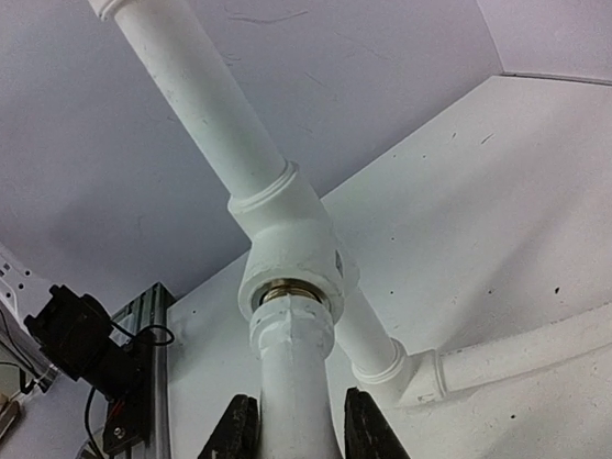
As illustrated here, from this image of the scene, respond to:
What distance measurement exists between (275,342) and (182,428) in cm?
31.8

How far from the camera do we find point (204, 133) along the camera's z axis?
0.131 m

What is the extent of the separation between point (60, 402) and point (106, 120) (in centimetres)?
46.1

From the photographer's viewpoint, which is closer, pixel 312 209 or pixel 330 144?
pixel 312 209

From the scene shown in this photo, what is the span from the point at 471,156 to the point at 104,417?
0.576 m

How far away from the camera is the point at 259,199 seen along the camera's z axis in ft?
0.471

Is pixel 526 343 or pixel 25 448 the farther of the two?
pixel 25 448

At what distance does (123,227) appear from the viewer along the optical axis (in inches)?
21.34

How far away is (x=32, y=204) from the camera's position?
0.485m

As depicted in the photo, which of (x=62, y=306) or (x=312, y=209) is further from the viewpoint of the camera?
(x=62, y=306)

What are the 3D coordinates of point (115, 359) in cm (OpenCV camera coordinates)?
(-22.3, 15.5, 39.1)

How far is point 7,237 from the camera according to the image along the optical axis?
1.598 ft

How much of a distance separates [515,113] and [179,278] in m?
0.578

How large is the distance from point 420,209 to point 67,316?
1.364 feet

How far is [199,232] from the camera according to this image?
0.577m

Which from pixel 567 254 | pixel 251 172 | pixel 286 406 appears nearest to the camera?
pixel 286 406

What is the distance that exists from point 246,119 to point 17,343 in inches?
26.73

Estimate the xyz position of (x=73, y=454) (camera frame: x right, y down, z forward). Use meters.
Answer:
(-0.306, 0.300, 0.375)

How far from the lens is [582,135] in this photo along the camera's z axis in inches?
13.86

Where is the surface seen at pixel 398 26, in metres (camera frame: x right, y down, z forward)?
(0.151, -0.329, 0.544)

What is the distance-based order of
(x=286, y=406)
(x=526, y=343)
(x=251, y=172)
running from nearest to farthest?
(x=286, y=406), (x=251, y=172), (x=526, y=343)

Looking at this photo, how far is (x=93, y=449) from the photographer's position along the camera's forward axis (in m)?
0.356

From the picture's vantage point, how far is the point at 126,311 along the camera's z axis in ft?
1.891
